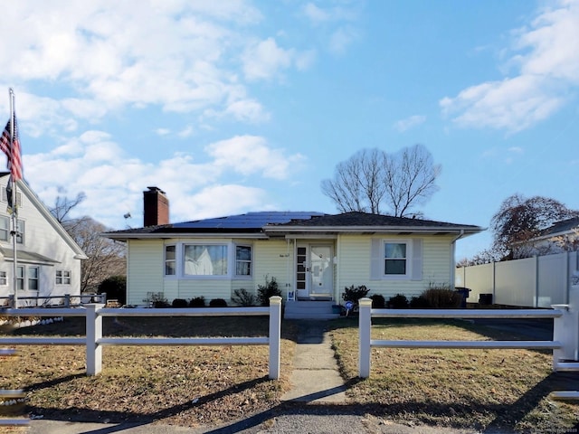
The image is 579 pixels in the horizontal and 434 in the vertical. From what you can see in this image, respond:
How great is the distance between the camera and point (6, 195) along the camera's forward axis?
22.4 meters

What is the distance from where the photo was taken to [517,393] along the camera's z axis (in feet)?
16.8

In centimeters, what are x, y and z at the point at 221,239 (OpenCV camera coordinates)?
(-267, 87, 1614)

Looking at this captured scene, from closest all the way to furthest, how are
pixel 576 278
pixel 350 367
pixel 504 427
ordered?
pixel 504 427 → pixel 350 367 → pixel 576 278

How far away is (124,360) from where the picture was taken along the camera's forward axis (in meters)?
6.83

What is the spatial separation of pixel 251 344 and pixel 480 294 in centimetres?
1916

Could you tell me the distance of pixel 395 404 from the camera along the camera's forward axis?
478 centimetres

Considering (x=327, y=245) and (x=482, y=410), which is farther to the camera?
(x=327, y=245)

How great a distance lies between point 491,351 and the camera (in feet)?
24.5

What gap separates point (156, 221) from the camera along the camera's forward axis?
19.1 meters

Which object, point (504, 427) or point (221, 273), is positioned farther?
point (221, 273)

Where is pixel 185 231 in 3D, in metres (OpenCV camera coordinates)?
(-4.12, 0.55, 16.31)

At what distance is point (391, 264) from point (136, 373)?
1145 cm

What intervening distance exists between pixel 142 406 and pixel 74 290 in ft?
96.5

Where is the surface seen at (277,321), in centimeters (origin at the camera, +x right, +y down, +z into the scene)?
(-16, 139, 549)

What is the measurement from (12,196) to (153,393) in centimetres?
1941

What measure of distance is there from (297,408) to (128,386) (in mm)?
2309

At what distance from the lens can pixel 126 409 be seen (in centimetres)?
477

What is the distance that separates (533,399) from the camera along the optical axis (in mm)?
4949

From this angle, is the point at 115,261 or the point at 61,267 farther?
the point at 115,261

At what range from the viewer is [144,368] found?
6.29 meters

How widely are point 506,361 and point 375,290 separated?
8811 mm

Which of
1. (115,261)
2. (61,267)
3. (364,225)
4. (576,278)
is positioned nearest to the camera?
(576,278)
